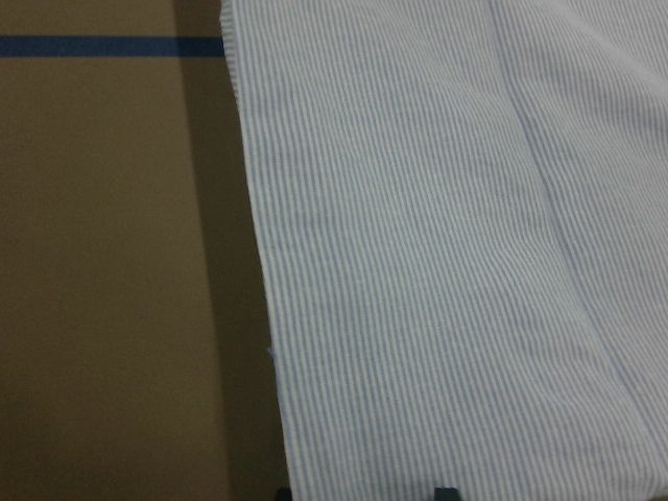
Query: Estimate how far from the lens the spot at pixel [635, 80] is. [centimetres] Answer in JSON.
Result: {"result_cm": 23.3}
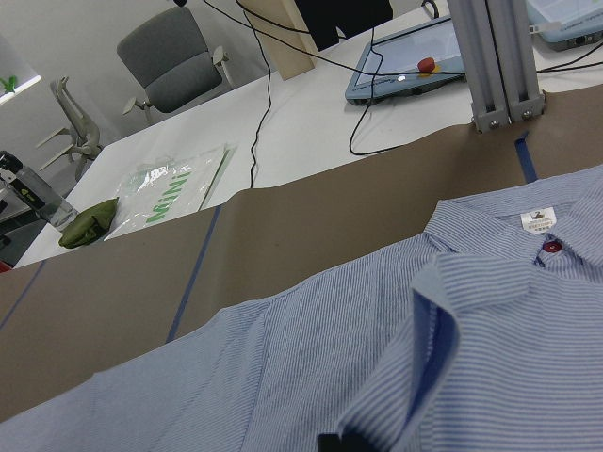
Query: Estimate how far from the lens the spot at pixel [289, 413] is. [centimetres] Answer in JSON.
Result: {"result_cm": 35.6}
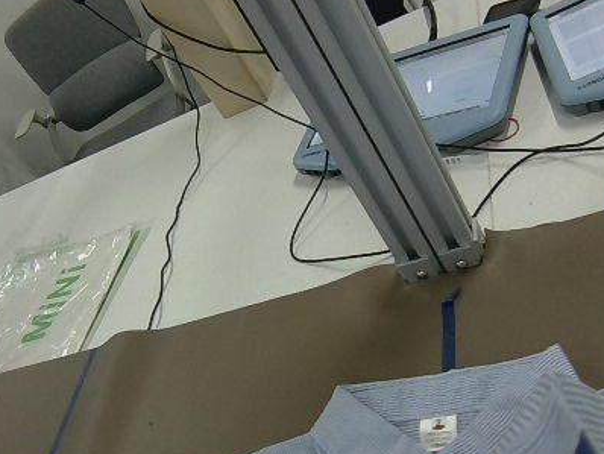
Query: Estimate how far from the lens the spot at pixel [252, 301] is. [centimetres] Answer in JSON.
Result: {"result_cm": 84.6}
